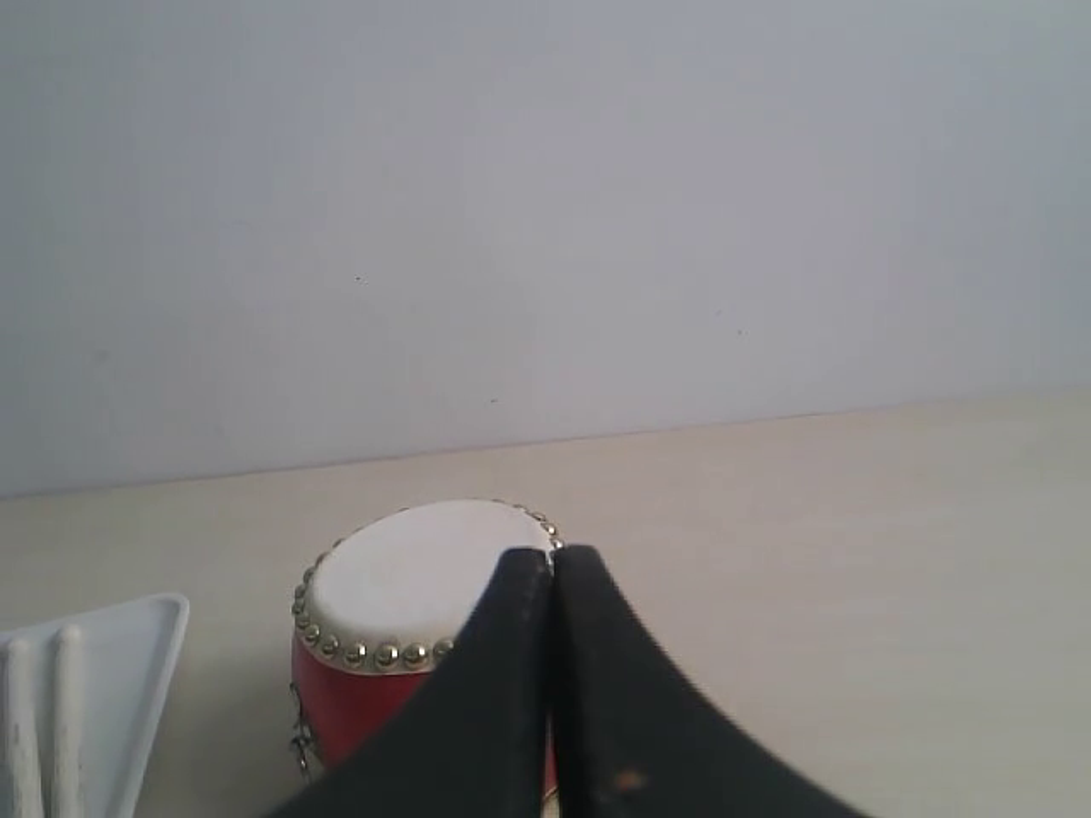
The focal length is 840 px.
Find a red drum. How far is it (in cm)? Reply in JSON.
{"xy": [401, 616], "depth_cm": 32.6}
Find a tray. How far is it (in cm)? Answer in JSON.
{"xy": [120, 684], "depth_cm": 48.6}
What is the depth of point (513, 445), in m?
0.718
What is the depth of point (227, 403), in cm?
71.9
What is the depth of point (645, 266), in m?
0.648
